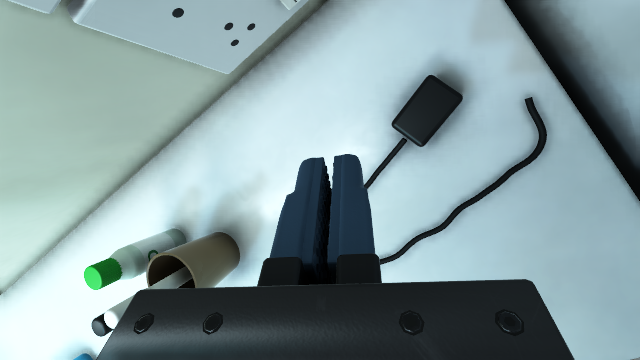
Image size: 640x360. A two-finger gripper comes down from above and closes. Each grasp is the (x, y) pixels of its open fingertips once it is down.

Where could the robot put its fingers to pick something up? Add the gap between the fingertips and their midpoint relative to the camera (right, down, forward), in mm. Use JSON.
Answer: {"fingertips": [[400, 95], [450, 131]], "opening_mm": 63, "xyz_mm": [107, -68, 289]}

